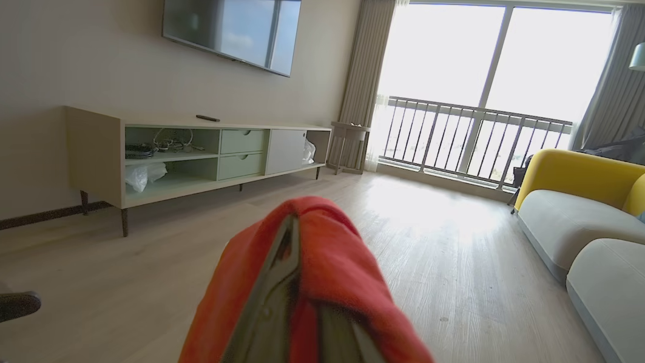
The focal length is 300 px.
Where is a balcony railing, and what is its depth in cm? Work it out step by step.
Pixel: (471, 142)
Opposite edges: (470, 178), (480, 108)
Apparent size = √((480 - 470)² + (178 - 108)²) = 71 px
Physical size ≈ 75.8 cm
Distance = focal length · physical size / apparent size = 300 · 75.8 / 71 = 320.3 cm
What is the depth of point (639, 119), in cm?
245.6
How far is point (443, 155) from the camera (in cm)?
333.6
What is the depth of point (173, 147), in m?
1.507
